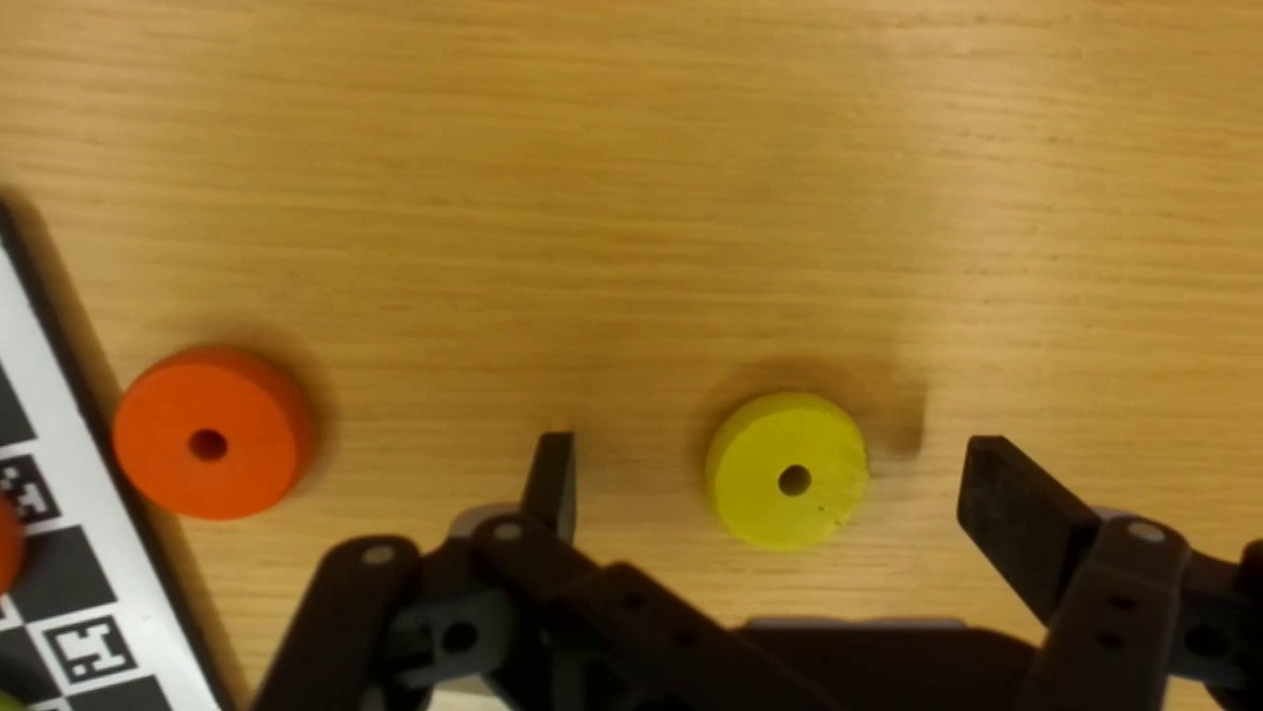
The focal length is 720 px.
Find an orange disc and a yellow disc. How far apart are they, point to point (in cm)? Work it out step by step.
Orange disc: at (212, 418), depth ≈ 14.6 cm
Yellow disc: at (786, 462), depth ≈ 15.9 cm
Offset across the image ≈ 11.9 cm
Depth offset = 15.9 − 14.6 = 1.3 cm
Straight-line distance = √(offset across the image² + depth offset²) = √(11.9² + 1.3²) = 12.0 cm
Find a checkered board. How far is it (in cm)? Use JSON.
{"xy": [99, 640], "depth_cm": 16.2}
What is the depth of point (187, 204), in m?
0.14
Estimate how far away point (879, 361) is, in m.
0.17
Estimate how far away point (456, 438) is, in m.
0.16
